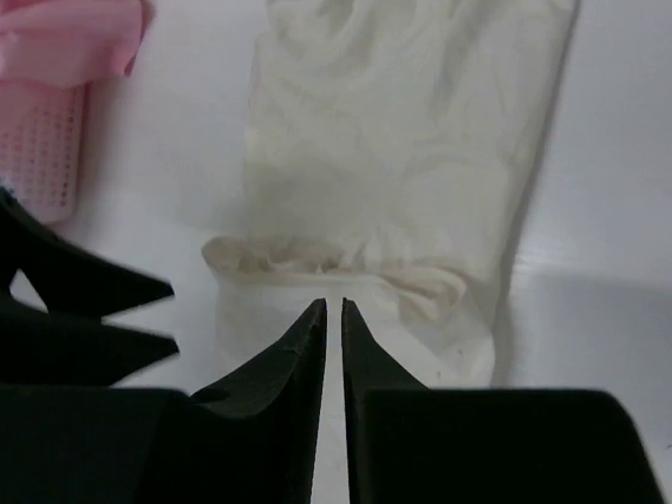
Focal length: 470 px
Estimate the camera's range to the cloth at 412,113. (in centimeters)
31.1

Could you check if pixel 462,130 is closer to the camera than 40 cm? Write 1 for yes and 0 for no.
1

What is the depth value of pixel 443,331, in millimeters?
298

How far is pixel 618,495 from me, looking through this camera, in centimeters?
2.9

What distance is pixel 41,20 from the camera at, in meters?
0.435

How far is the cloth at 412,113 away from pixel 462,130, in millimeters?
38

